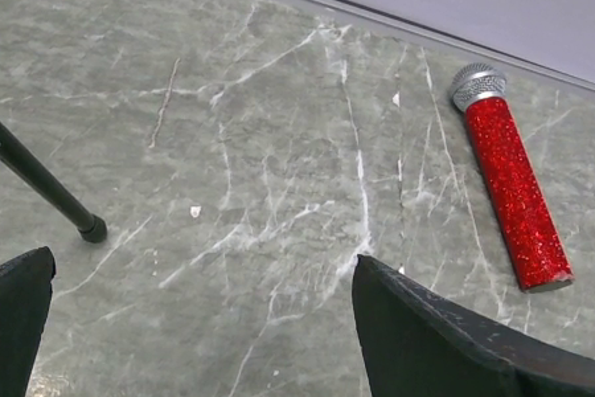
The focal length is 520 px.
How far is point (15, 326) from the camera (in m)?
0.12
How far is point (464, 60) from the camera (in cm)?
57.8
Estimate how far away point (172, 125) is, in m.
0.44
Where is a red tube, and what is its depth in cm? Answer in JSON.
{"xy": [538, 260], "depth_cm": 42.9}
